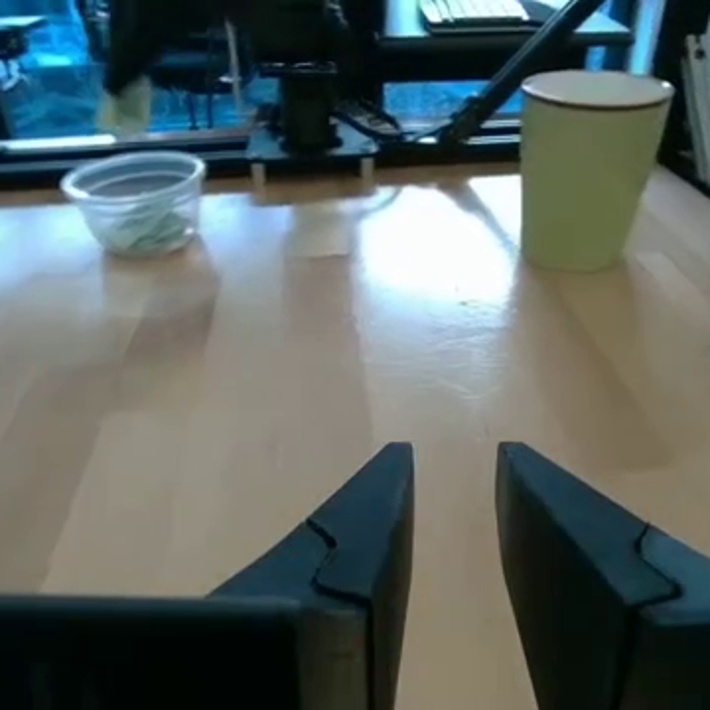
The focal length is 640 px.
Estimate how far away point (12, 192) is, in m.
0.63
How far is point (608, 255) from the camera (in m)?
0.46
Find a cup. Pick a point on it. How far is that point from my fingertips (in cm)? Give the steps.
Where the fingertips would meet: pixel (435, 472), depth ≈ 11.0 cm
Cup: pixel (596, 111), depth ≈ 38.8 cm
Ahead = object depth - fingertip depth = 38.8 - 11.0 = 27.8 cm
Right of the fingertips ≈ 12.4 cm
Down from the fingertips ≈ -17.2 cm
Distance = √(ahead² + right² + down²) = √(27.8² + 12.4² + (-17.2)²) = 35.0 cm
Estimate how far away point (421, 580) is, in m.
0.25
